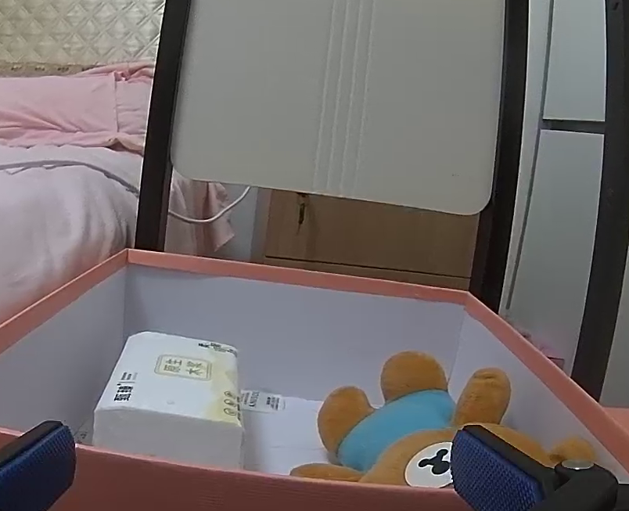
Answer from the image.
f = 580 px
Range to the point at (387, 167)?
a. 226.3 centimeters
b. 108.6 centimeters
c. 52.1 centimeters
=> c
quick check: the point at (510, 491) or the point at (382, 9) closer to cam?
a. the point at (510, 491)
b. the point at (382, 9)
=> a
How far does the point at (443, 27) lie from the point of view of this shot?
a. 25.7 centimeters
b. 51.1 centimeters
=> b
